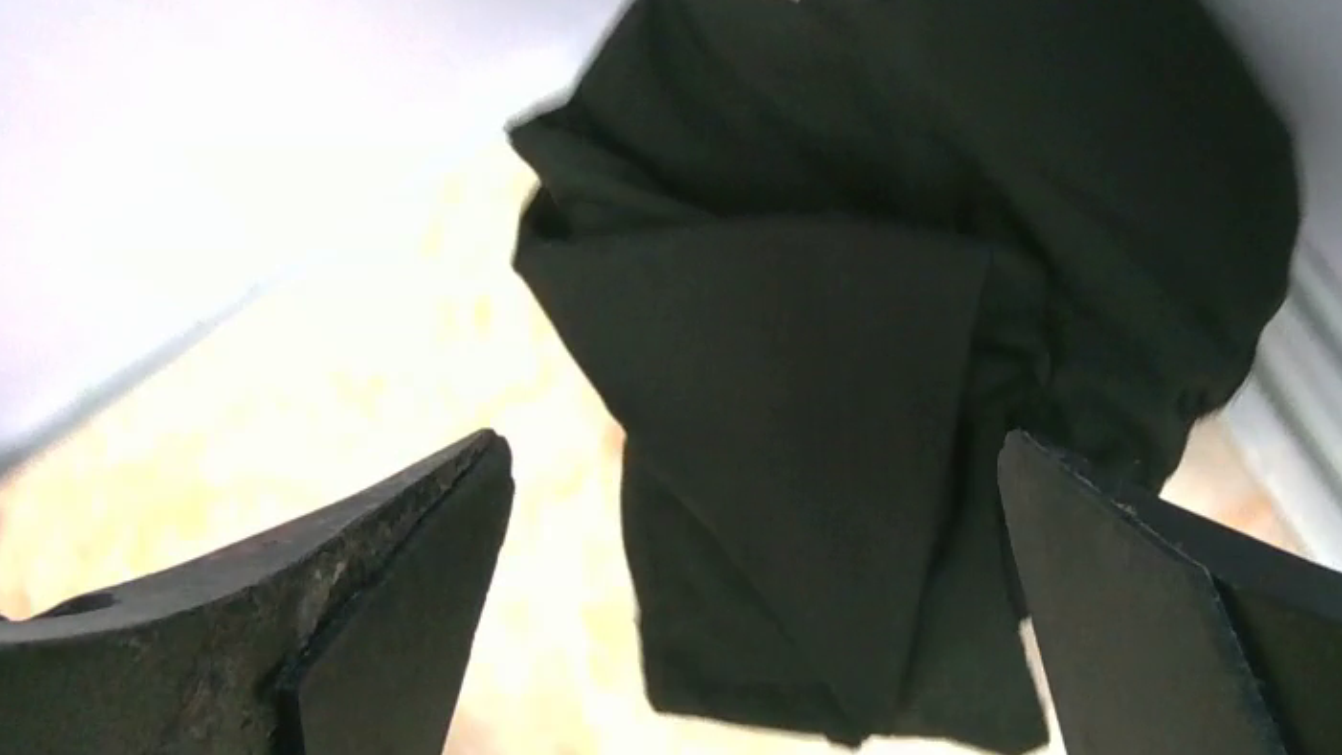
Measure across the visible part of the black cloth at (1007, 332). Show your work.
Actual span: about 25.1 cm
Edges: (613, 412), (1287, 277)
Span in the image = sqrt((1287 - 613)^2 + (412 - 277)^2) = 687 px
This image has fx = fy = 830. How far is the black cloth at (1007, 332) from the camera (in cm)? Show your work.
Distance from the camera = focal length * actual span / span in the image = 830 * 25.1 / 687 = 30.3 cm
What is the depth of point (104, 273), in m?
0.438
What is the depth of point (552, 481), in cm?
40.4
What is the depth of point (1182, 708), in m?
0.086
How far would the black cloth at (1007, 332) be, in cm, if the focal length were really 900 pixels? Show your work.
Distance from the camera = focal length * actual span / span in the image = 900 * 25.1 / 687 = 32.9 cm
